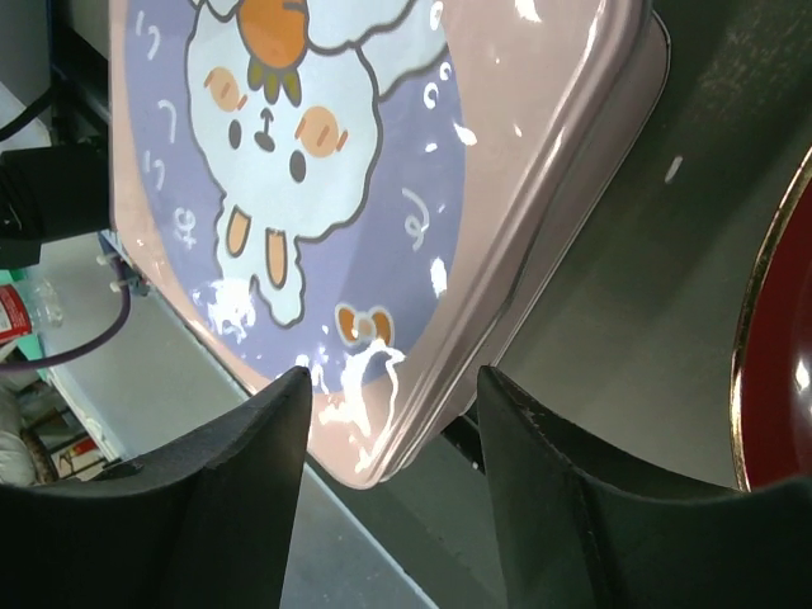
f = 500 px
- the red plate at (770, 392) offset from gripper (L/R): right: 4.1 in
